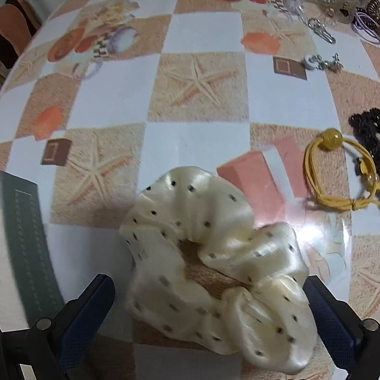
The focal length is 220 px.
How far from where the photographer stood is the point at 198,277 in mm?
111

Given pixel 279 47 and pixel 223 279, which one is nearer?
pixel 223 279

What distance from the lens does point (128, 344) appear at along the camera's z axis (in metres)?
0.10

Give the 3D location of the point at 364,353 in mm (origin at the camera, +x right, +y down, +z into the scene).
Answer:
(55, 50, 39)

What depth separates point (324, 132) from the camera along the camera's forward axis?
114 millimetres

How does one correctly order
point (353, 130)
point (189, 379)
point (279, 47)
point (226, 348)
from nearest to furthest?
1. point (226, 348)
2. point (189, 379)
3. point (353, 130)
4. point (279, 47)

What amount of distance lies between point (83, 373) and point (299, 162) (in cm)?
18.4

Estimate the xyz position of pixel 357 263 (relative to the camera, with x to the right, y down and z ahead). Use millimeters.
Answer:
(100, 42, 101)

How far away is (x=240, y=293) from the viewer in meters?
0.08

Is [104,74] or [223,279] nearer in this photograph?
[223,279]

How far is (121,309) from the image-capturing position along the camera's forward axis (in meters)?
0.11

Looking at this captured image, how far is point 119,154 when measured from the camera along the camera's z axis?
0.434 ft

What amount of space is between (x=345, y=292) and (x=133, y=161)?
5.87 inches

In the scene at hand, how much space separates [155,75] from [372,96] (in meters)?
0.17

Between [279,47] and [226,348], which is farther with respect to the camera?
[279,47]

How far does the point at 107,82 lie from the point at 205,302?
0.526 feet

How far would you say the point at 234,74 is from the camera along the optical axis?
0.14 metres

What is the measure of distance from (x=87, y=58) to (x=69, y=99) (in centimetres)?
4.6

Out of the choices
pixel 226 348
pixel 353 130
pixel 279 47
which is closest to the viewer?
pixel 226 348

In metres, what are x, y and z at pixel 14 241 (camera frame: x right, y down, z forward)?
(-0.096, 0.024, 0.092)

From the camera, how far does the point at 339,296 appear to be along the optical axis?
0.10m

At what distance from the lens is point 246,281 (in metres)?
0.09

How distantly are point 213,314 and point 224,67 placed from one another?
0.15 m
